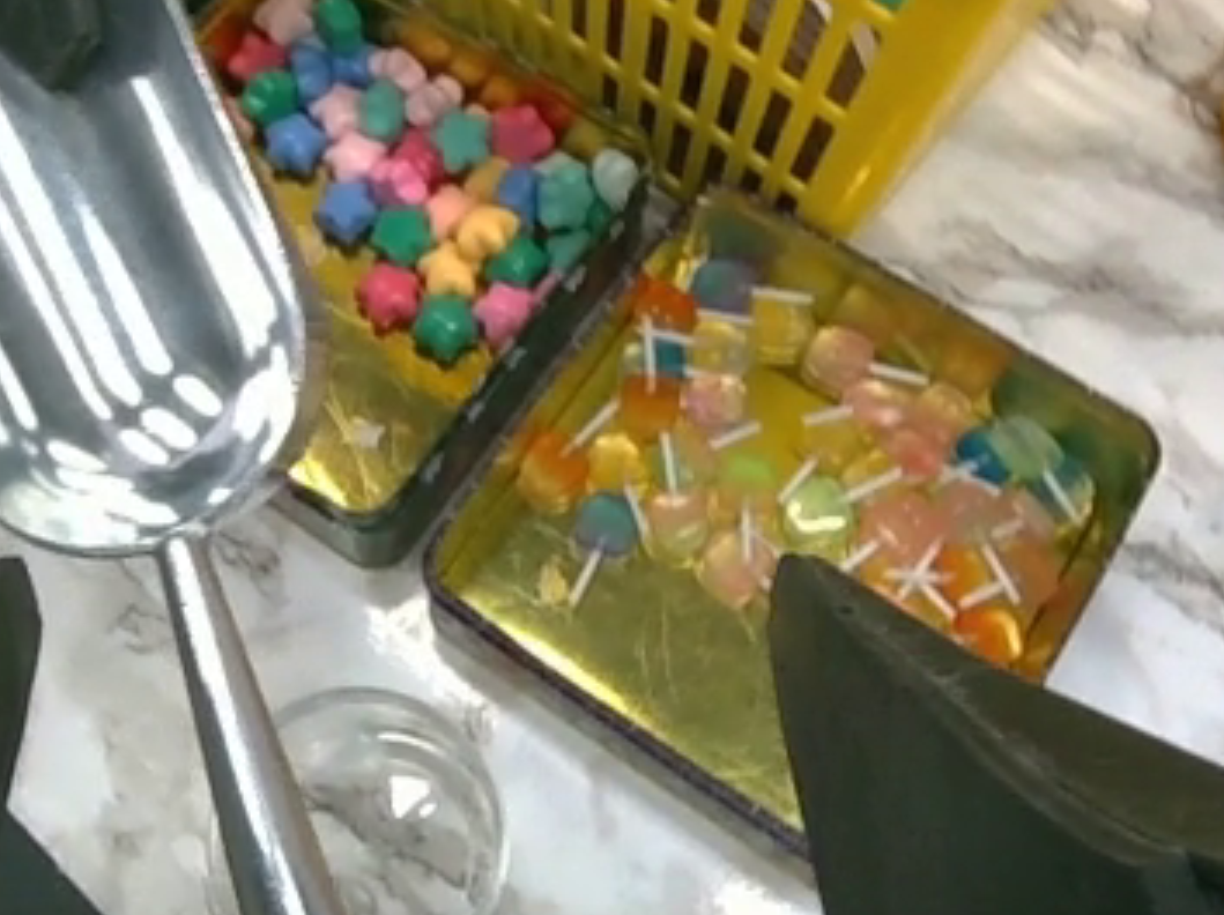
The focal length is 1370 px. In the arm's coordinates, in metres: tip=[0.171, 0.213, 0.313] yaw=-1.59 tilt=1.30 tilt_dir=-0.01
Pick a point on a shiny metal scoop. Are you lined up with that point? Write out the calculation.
Shiny metal scoop: at (91, 268)
Spot straight below the gripper: (459, 879)
Gap right in the picture ≈ -0.050 m
Gap up in the picture ≈ 0.064 m
Picture right, in the arm's axes = (cos(yaw), sin(yaw)) = (cos(-1.59), sin(-1.59)) = (-0.019, -1.000)
Picture up, in the arm's axes = (-sin(yaw), cos(yaw)) = (1.000, -0.019)
Move = gap right × picture right + gap up × picture up = -0.050 × (-0.019, -1.000) + 0.064 × (1.000, -0.019) = (0.065, 0.049) m
New position = tip + move = (0.171, 0.213) + (0.065, 0.049) = (0.236, 0.262) m
Distance to move = √(0.065² + 0.049²) = 0.081 m
Lined up (within 0.02 m)? 0.081 ≥ 0.02, so no
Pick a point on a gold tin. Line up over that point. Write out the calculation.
Gold tin: at (670, 667)
Spot straight below the gripper: (459, 879)
Gap right in the picture ≈ 0.070 m
Gap up in the picture ≈ 0.065 m
Picture right, in the arm's axes = (cos(yaw), sin(yaw)) = (cos(-1.59), sin(-1.59)) = (-0.019, -1.000)
Picture up, in the arm's axes = (-sin(yaw), cos(yaw)) = (1.000, -0.019)
Move = gap right × picture right + gap up × picture up = 0.070 × (-0.019, -1.000) + 0.065 × (1.000, -0.019) = (0.064, -0.071) m
New position = tip + move = (0.171, 0.213) + (0.064, -0.071) = (0.235, 0.142) m
Distance to move = √(0.064² + (-0.071)²) = 0.096 m
Already lined up (within 0.02 m)? 0.096 ≥ 0.02, so no
